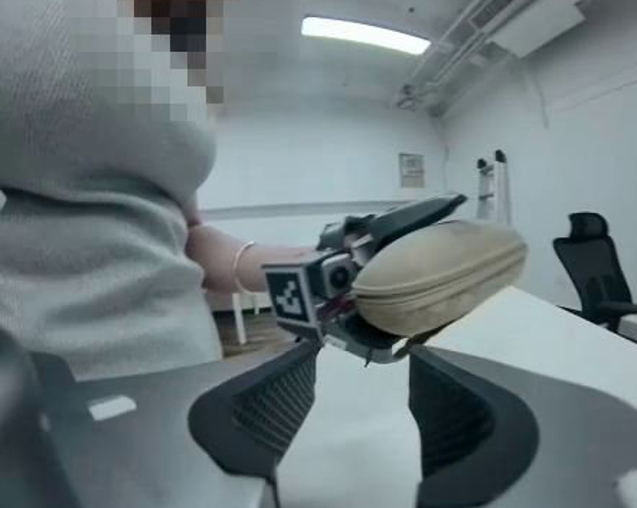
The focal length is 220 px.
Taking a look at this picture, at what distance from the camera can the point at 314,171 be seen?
286.3 cm

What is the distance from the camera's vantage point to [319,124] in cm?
281.1

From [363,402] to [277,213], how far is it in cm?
277.9

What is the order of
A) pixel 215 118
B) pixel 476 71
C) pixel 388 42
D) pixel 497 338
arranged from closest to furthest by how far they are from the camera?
pixel 497 338 < pixel 388 42 < pixel 476 71 < pixel 215 118

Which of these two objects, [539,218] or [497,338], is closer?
[497,338]

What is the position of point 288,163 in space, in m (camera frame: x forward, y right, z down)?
(2.841, -0.429, -1.221)

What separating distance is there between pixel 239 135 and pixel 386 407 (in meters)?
3.348

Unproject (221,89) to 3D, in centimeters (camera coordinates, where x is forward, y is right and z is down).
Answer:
(249.6, -144.0, -219.5)

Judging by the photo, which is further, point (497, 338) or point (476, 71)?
point (476, 71)

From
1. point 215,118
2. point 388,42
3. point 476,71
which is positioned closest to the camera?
point 388,42

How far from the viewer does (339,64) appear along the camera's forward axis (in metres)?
2.149

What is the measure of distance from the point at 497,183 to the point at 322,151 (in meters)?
2.306

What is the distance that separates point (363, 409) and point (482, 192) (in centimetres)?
286.4

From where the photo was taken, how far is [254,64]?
2.121 metres

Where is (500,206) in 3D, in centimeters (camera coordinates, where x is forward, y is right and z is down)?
(186.4, 203.0, -52.4)

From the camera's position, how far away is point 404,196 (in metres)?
2.934

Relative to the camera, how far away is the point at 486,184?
2.086m

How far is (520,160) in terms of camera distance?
1572mm

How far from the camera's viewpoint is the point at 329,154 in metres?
2.850

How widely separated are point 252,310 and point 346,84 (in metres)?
3.371

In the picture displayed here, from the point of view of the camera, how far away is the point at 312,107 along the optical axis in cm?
278.7

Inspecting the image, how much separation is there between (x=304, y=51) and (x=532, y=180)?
2.957m

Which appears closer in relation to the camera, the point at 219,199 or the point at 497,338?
the point at 497,338
